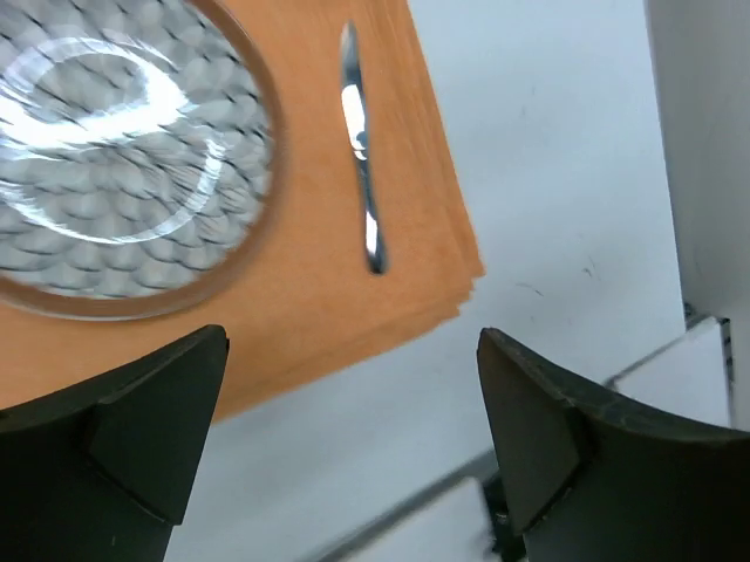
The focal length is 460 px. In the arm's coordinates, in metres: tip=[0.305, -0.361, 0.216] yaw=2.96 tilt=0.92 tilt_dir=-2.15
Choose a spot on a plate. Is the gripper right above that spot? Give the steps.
Plate: at (142, 131)
Spot straight below the gripper: (237, 296)
Error right in the image ≈ -0.057 m
Error up in the image ≈ 0.102 m
Image right, in the arm's axes = (cos(yaw), sin(yaw)) = (cos(2.96), sin(2.96)) = (-0.984, 0.181)
Image up, in the arm's axes = (-sin(yaw), cos(yaw)) = (-0.181, -0.984)
Move = error right · image right + error up · image up = -0.057 · (-0.984, 0.181) + 0.102 · (-0.181, -0.984) = (0.038, -0.111) m
Goal = tip + move = (0.305, -0.361) + (0.038, -0.111) = (0.343, -0.472) m
Distance to move = √(0.038² + (-0.111)²) = 0.117 m
Lined up (within 0.02 m)? 0.117 ≥ 0.02, so no
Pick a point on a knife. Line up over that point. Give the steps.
Knife: at (353, 93)
Spot straight below the gripper: (237, 296)
Error right in the image ≈ 0.082 m
Error up in the image ≈ 0.146 m
Image right, in the arm's axes = (cos(yaw), sin(yaw)) = (cos(2.96), sin(2.96)) = (-0.984, 0.181)
Image up, in the arm's axes = (-sin(yaw), cos(yaw)) = (-0.181, -0.984)
Move = error right · image right + error up · image up = 0.082 · (-0.984, 0.181) + 0.146 · (-0.181, -0.984) = (-0.107, -0.129) m
Goal = tip + move = (0.305, -0.361) + (-0.107, -0.129) = (0.198, -0.490) m
Distance to move = √((-0.107)² + (-0.129)²) = 0.168 m
Lined up to begin with (within 0.02 m)? 0.168 ≥ 0.02, so no
